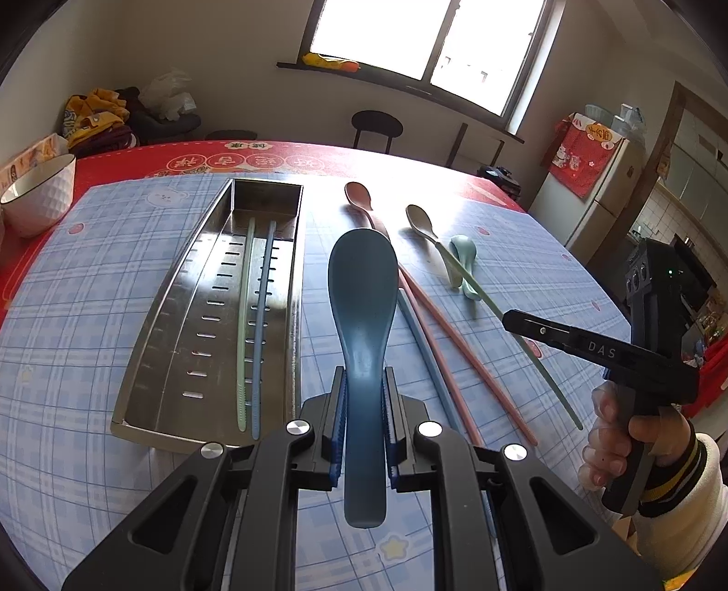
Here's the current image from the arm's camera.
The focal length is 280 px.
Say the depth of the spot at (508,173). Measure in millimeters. That's 1305 millimeters.
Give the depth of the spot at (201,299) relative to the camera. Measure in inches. I'd estimate 7.9 inches.
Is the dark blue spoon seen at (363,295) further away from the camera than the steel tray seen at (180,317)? No.
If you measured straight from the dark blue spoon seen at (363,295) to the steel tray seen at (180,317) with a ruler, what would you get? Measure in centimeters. Approximately 14.0 centimeters.
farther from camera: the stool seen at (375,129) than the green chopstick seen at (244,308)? Yes.
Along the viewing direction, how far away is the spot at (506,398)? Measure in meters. It's roughly 0.203 meters from the lens.
